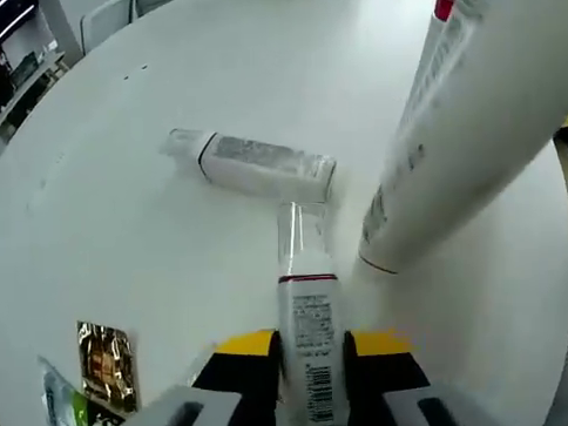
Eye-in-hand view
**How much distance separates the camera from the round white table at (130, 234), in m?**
About 0.16 m from the camera.

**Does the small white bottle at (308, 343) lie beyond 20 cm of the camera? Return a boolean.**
False

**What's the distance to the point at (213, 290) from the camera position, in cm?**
Close to 14 cm.

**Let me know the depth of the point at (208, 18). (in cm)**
It's about 39 cm away.

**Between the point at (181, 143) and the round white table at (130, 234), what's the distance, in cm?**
It comes to 8 cm.

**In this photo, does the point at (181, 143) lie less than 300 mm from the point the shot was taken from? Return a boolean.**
True

